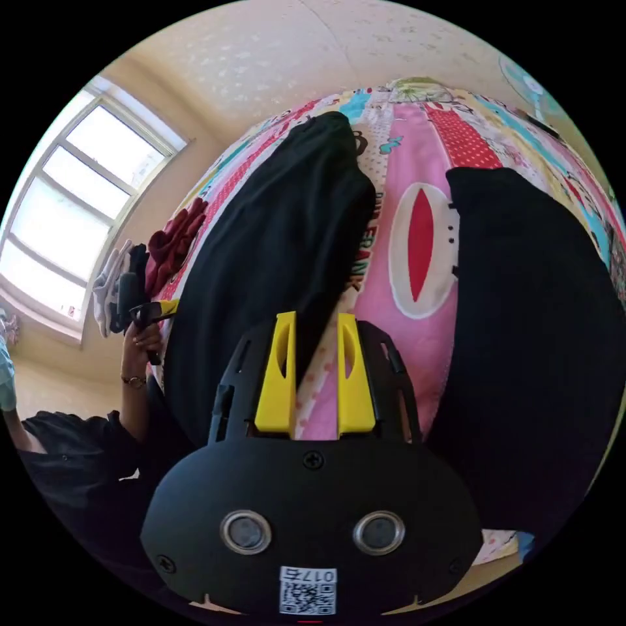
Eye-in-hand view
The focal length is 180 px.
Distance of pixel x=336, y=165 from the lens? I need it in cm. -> 28.9
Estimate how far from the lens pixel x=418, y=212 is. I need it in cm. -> 22.1
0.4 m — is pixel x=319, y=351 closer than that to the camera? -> Yes
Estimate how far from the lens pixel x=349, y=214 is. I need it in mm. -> 241
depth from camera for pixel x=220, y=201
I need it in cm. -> 54.2
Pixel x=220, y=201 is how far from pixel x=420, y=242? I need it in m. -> 0.673
